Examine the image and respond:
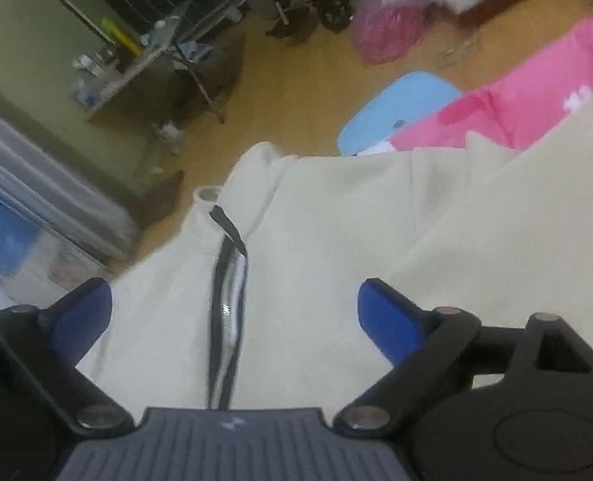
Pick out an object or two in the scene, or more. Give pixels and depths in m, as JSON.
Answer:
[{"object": "pale blue stool", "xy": [399, 110], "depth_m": 0.847}]

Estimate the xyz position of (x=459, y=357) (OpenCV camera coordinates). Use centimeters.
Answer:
(3.1, 2.2, 8.0)

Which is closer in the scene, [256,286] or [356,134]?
[256,286]

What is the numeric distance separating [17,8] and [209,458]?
8.216 ft

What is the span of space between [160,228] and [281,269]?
1.51 meters

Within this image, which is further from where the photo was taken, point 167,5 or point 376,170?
point 167,5

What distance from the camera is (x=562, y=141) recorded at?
0.906 ft

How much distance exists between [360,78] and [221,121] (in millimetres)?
783

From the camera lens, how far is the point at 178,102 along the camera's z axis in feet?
8.24

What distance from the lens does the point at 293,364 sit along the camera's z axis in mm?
361

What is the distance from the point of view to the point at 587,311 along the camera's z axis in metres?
0.22

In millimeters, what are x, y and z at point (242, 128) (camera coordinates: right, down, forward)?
(-222, -472, 1850)

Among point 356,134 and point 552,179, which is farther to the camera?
point 356,134

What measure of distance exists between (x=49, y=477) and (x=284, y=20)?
1997 millimetres

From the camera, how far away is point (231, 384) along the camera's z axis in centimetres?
38.7

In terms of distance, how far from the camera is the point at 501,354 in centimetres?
8.6

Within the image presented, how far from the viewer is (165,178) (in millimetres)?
2067

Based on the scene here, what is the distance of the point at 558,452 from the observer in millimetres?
51
